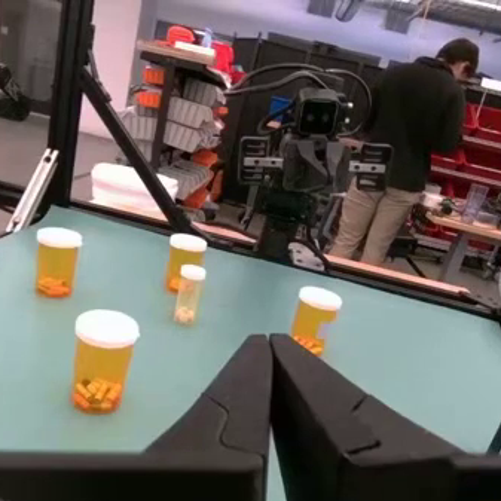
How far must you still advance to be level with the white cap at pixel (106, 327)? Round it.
~21 centimetres

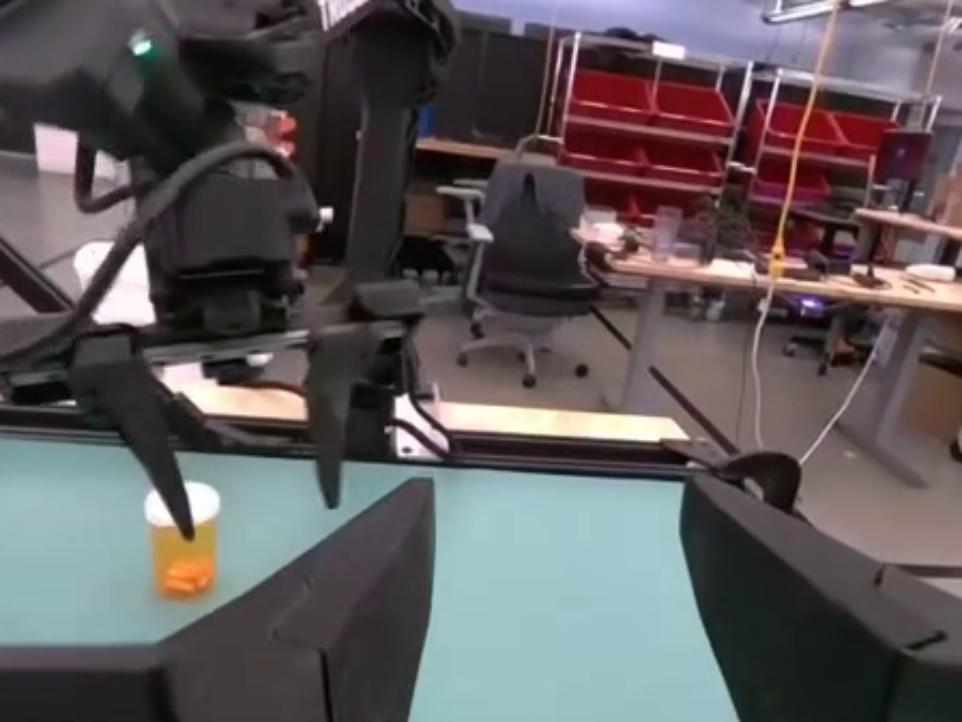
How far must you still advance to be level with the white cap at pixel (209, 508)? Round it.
~31 centimetres

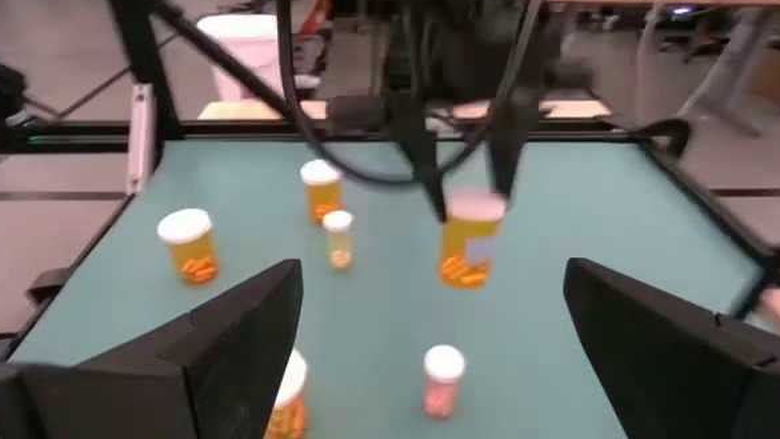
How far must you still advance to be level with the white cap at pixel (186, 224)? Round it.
~28 centimetres

